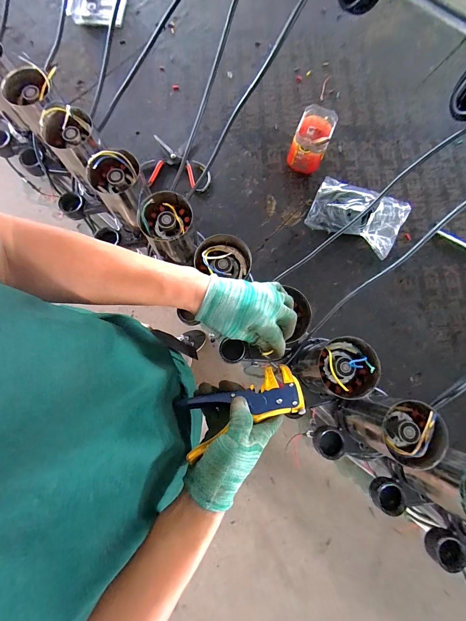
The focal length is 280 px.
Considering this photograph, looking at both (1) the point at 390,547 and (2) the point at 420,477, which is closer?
(2) the point at 420,477

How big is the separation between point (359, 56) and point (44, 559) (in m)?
1.131

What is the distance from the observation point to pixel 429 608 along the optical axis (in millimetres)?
1185

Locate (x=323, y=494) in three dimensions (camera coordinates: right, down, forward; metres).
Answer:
(0.388, 0.793, 1.212)

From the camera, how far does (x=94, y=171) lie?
509 millimetres

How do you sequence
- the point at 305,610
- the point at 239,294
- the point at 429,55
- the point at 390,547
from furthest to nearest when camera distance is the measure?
the point at 390,547, the point at 305,610, the point at 429,55, the point at 239,294

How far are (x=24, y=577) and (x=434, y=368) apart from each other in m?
0.684

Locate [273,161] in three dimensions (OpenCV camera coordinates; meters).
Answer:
(0.100, -0.365, 0.690)

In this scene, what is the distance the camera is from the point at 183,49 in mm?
787

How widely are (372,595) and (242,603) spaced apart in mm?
554

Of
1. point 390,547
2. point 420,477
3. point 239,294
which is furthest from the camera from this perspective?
point 390,547

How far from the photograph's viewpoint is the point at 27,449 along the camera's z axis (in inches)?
6.99

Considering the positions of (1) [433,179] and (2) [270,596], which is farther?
(2) [270,596]

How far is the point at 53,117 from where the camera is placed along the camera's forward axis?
0.500 metres

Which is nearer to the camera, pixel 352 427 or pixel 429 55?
pixel 352 427

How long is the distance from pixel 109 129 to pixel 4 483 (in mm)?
789

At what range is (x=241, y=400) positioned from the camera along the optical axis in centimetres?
35.3

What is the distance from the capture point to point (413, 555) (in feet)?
3.968

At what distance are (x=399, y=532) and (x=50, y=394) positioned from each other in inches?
61.99

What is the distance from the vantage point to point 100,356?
0.295 metres

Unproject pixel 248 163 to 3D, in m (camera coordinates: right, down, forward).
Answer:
(0.038, -0.362, 0.696)

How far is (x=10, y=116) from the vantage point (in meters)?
0.625

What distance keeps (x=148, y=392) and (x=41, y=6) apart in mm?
1091
